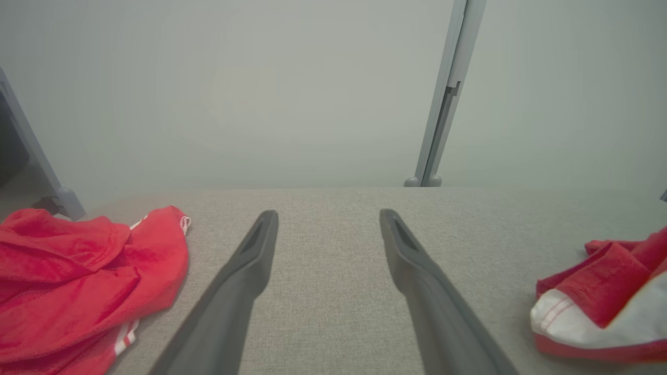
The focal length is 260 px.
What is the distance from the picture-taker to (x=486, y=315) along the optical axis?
228 millimetres

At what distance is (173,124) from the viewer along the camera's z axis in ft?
1.999

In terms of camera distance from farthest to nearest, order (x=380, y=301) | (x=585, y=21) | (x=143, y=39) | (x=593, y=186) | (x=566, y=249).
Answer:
(x=593, y=186)
(x=585, y=21)
(x=143, y=39)
(x=566, y=249)
(x=380, y=301)

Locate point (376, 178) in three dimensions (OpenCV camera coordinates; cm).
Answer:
(12.3, -5.7, 75.5)

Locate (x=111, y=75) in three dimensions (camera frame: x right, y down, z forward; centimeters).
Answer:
(-48.7, -26.9, 53.6)

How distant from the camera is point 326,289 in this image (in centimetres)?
24.9

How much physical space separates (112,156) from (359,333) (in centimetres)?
75.1

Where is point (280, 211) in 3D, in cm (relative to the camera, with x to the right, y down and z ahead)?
(-7.8, 1.9, 36.5)

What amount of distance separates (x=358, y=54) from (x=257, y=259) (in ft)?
1.997

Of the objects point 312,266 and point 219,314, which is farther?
point 312,266

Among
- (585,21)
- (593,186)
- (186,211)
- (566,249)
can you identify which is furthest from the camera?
(593,186)

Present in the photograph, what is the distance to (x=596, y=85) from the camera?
65.7 cm

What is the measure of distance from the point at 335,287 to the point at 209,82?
55.2cm

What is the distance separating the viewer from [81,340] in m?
0.170

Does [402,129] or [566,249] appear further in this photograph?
[402,129]

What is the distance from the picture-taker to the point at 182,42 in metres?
0.524

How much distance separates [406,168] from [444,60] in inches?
11.30

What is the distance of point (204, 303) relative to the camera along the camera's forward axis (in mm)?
65

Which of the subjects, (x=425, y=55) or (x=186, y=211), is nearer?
(x=186, y=211)

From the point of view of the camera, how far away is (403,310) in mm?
231

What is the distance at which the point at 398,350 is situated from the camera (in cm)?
20.2

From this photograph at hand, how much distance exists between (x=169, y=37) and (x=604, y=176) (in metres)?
1.315

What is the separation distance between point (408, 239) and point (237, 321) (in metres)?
0.059
